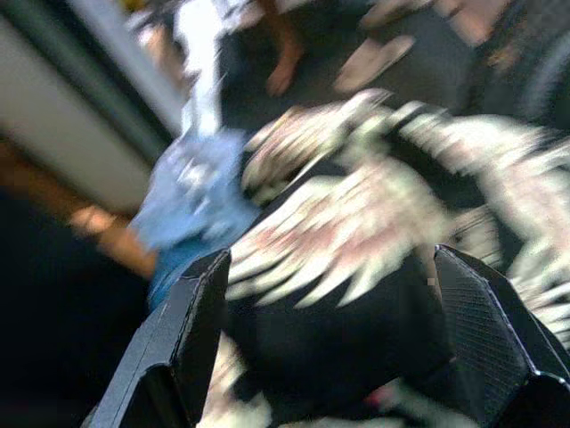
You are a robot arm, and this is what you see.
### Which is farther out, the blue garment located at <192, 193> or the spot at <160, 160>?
the spot at <160, 160>

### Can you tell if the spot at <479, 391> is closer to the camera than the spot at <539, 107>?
yep

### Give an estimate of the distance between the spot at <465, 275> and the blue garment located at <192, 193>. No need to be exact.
254 mm

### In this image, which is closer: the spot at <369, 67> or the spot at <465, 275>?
the spot at <465, 275>

